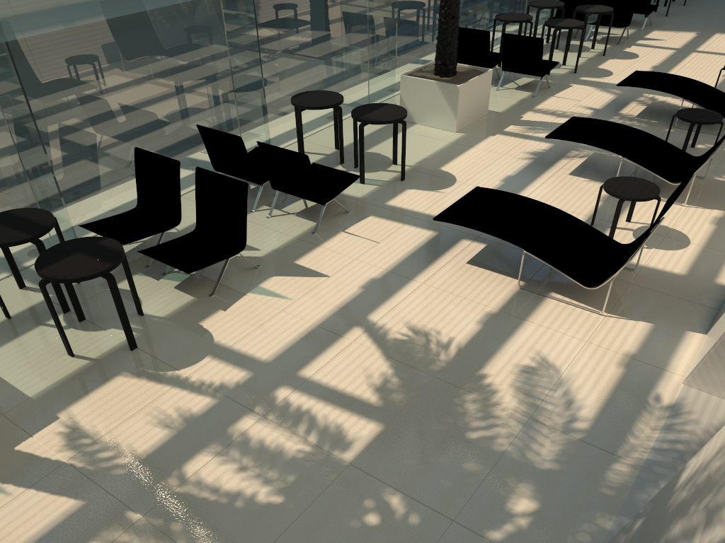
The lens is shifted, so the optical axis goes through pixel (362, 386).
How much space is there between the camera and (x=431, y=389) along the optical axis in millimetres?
4845

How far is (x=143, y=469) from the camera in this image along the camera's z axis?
4264 millimetres

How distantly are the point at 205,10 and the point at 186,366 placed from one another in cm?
441

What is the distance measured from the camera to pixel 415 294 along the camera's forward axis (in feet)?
19.2

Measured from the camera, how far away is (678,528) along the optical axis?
2316 mm

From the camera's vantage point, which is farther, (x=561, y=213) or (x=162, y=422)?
(x=561, y=213)

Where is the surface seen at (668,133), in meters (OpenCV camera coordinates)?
(4.10, -3.39, 8.27)

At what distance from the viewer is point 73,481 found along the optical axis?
13.8ft

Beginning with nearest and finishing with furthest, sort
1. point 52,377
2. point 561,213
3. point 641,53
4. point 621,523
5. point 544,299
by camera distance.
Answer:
point 621,523, point 52,377, point 544,299, point 561,213, point 641,53

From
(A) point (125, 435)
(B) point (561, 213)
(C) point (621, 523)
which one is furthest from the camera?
(B) point (561, 213)

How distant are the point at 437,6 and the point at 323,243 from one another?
6392 mm

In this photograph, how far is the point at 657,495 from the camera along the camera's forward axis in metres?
3.04

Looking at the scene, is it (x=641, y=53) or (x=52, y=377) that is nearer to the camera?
(x=52, y=377)

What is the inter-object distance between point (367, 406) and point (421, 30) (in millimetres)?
8340

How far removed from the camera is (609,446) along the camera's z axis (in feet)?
14.3

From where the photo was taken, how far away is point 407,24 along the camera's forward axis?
993 cm

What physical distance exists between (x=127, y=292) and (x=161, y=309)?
0.51 m

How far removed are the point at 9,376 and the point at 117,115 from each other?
3.15m

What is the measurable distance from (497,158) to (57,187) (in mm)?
5453

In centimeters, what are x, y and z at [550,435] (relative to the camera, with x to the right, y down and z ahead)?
(135, 36, 444)

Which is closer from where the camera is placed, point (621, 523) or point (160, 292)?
point (621, 523)

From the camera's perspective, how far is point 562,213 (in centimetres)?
616

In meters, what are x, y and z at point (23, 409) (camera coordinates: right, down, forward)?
(-2.61, 0.18, 4.75)
